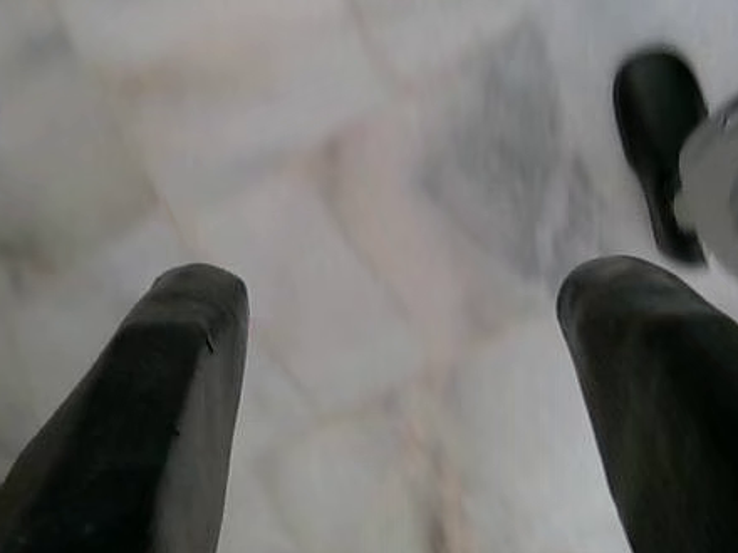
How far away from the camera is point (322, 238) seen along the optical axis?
658 mm

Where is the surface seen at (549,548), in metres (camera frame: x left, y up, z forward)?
(-0.179, -0.270, 0.686)

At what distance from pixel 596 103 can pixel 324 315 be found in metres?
0.32

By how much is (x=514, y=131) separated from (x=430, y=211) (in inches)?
4.11

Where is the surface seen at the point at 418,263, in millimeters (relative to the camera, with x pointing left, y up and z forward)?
(-47, 12, 646)

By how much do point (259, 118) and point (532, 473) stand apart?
1.423 feet

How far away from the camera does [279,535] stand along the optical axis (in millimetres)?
762

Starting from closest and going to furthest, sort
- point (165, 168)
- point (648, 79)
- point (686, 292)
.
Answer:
1. point (686, 292)
2. point (648, 79)
3. point (165, 168)

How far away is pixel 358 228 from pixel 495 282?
0.14 meters

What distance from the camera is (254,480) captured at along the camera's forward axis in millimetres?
748

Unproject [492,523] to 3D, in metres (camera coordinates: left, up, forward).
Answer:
(-0.124, -0.248, 0.696)

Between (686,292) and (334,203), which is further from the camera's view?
(334,203)

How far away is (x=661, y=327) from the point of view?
0.08 meters

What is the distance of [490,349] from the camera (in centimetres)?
65.3

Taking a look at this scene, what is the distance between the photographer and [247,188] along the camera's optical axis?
2.166 ft

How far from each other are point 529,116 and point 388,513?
1.399 feet

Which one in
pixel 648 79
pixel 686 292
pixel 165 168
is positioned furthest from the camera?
pixel 165 168

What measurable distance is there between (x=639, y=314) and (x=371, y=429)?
0.64 m

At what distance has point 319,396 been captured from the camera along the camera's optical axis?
2.301 feet

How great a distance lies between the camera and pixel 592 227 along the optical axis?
610mm

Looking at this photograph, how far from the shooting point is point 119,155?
2.274 ft

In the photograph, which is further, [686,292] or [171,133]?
[171,133]

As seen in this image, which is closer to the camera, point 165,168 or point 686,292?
point 686,292
